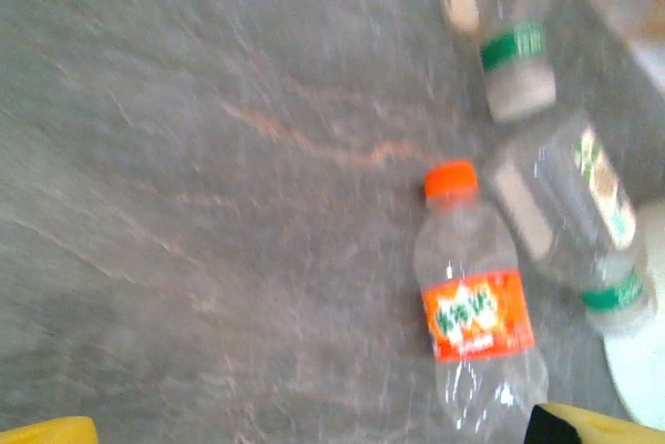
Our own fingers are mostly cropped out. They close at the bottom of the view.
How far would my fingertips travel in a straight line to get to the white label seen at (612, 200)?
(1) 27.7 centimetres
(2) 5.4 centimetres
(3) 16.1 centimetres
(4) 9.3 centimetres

1

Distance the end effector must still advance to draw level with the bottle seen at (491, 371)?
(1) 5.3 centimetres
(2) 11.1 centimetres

2

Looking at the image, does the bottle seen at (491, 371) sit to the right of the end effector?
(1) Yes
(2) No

1

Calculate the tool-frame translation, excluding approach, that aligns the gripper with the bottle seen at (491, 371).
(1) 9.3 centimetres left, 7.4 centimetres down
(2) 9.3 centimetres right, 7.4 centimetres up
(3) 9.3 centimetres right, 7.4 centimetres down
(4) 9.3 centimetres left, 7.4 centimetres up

3

